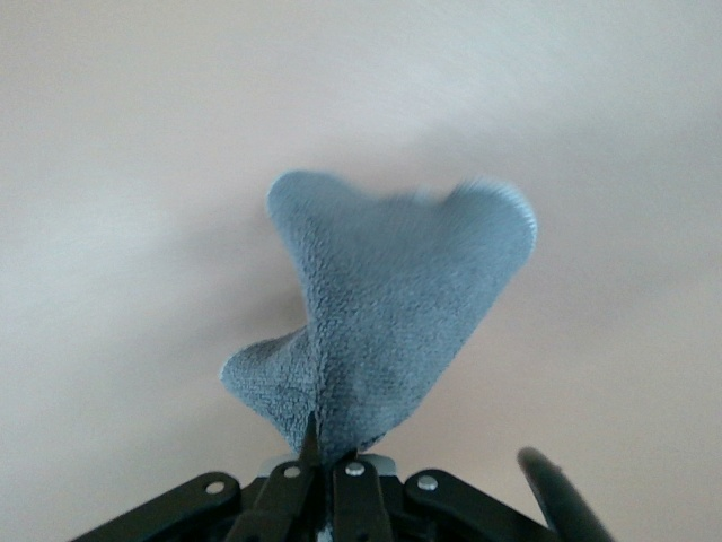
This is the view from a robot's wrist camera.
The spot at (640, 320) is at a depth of 32.2 cm.
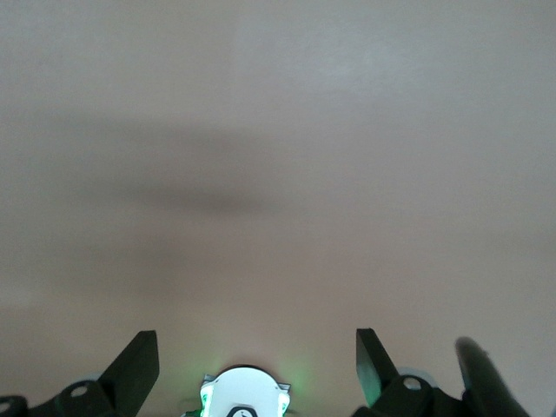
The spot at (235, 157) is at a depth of 55.6 cm.
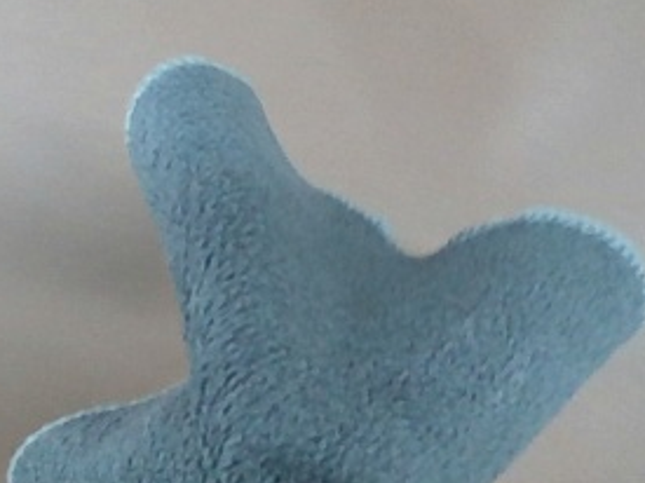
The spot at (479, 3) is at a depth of 46.7 cm.
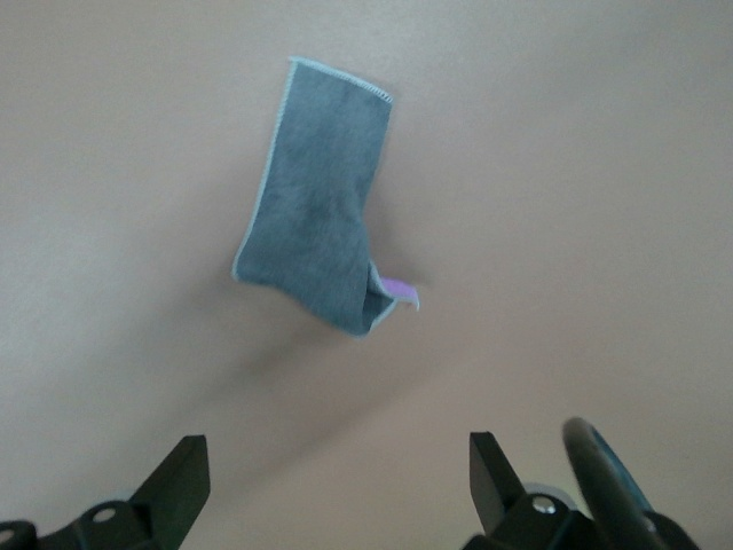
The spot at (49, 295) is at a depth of 40.9 cm.
